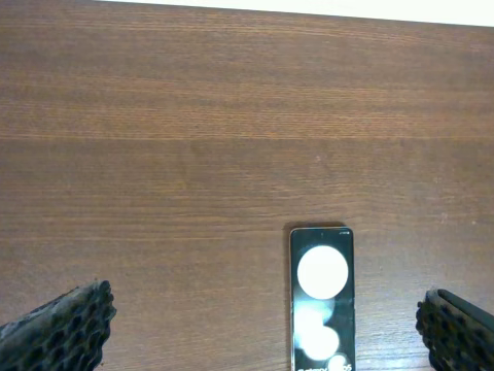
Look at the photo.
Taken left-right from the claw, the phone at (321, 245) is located 5.3 centimetres to the right.
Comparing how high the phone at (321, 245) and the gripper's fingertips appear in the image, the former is higher.
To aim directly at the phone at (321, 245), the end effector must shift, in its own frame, down.
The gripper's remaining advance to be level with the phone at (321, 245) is 22.8 centimetres.
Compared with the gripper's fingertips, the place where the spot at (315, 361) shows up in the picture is lower.
